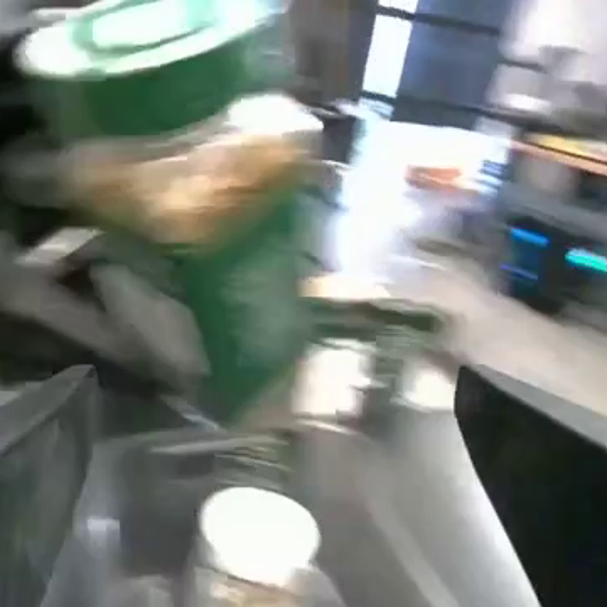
The gripper's vertical error to the white lid at pixel x=248, y=537, expressed in its own frame, is 14.3 centimeters down.
The fingertips would draw even with the white lid at pixel x=248, y=537 after a forward move of 11.1 centimeters.
I need to move sideways to line up with the white lid at pixel x=248, y=537, and the move is 0.7 centimeters left.
